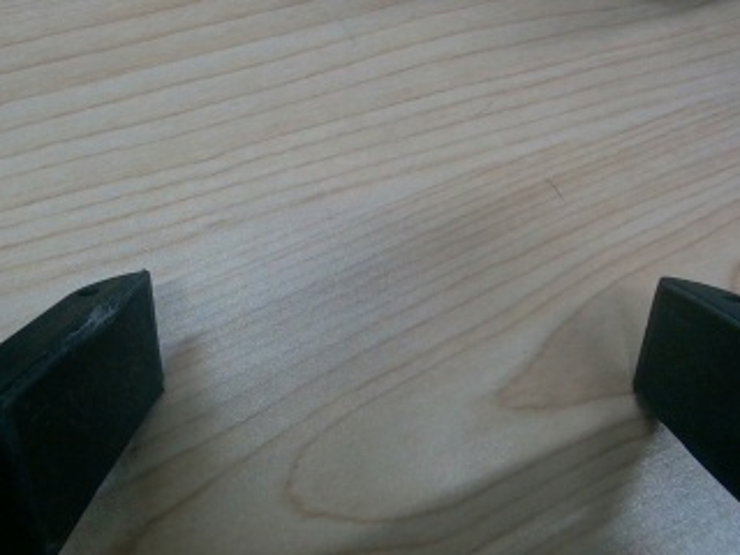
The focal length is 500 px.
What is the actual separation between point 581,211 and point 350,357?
0.206ft

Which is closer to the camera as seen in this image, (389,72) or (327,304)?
(327,304)

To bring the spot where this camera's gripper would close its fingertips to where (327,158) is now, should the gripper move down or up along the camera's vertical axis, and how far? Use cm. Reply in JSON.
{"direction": "up", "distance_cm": 3.6}

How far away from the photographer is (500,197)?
0.12 metres

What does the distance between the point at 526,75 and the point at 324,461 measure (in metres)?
0.11

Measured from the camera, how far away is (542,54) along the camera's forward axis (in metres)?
0.14

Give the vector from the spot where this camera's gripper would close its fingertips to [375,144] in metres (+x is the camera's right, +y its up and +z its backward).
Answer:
(-0.004, 0.040, -0.008)

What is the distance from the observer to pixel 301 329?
10.1 centimetres

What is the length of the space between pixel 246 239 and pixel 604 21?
11.9 centimetres

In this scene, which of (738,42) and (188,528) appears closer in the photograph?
(188,528)

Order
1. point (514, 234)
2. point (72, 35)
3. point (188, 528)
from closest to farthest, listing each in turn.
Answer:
point (188, 528)
point (514, 234)
point (72, 35)

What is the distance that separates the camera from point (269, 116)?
0.12 m

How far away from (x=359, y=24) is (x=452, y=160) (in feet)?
0.17

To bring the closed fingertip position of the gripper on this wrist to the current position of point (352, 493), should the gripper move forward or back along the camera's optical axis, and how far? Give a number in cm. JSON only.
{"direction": "back", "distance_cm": 2.5}

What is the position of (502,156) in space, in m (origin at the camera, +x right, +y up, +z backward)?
(0.032, 0.029, -0.122)

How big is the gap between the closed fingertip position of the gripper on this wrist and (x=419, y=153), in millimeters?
39

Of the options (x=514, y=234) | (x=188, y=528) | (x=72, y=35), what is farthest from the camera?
(x=72, y=35)

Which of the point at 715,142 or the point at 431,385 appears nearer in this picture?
the point at 431,385

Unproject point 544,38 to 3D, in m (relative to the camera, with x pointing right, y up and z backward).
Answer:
(0.048, 0.066, -0.141)

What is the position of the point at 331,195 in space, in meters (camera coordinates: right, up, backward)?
(-0.009, 0.019, -0.115)

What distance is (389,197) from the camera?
11.6 centimetres

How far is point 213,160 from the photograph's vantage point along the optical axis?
11.8 cm

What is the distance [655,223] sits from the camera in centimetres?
11.6

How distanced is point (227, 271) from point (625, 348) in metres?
0.08

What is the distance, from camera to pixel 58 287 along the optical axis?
103 mm

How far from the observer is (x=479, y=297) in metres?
0.11

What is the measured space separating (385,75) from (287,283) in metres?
0.06
